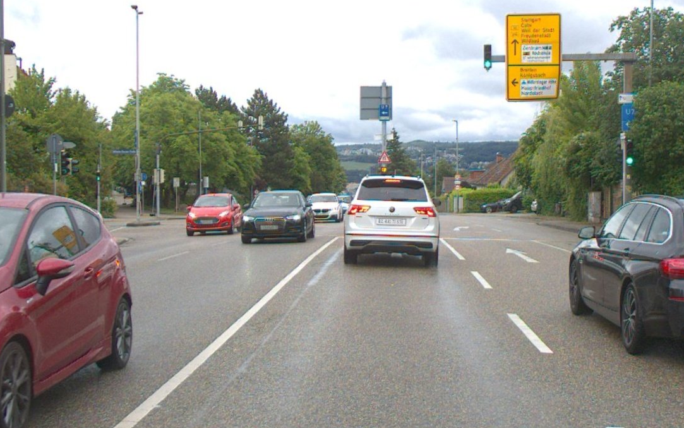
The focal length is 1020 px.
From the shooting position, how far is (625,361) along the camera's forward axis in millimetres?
9094

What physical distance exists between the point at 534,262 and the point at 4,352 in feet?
52.3

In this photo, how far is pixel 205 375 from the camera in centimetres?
837

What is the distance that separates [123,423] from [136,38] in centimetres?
4646

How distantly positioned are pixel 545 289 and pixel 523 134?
6196 centimetres

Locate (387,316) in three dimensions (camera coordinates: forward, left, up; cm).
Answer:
(1206, -54, -115)

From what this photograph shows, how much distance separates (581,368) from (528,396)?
123 centimetres

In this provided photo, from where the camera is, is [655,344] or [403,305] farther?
[403,305]

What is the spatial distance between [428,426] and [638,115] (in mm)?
30855

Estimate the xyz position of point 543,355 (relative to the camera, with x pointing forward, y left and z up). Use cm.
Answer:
(938, -186, -124)

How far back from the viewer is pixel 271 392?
769cm

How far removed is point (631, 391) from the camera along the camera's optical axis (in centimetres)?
780

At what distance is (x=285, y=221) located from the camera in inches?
1123

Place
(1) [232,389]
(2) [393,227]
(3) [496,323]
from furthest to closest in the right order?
(2) [393,227], (3) [496,323], (1) [232,389]

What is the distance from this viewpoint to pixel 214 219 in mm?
37112

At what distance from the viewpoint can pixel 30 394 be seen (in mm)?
6519

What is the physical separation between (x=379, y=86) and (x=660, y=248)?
5526 centimetres

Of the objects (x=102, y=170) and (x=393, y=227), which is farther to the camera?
(x=102, y=170)

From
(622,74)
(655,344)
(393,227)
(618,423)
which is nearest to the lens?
(618,423)

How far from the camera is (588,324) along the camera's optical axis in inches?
452

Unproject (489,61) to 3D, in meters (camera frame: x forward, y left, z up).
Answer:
(36.35, -5.31, 5.20)

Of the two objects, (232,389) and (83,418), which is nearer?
(83,418)

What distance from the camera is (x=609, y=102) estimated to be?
41.2 meters
